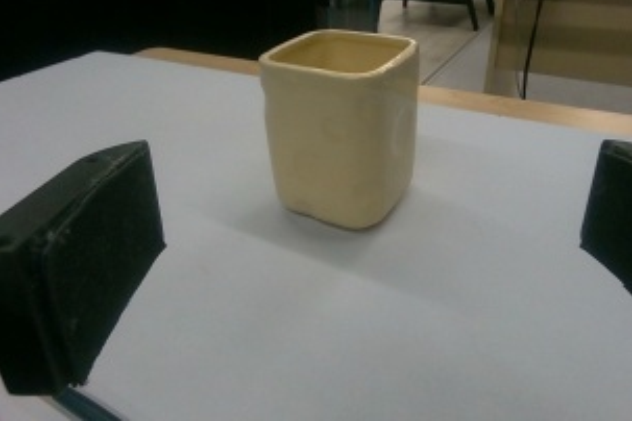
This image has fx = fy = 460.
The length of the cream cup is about 13.7 centimeters.
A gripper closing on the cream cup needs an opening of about 9.6 centimeters.
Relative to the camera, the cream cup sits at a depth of 25.8 centimeters.
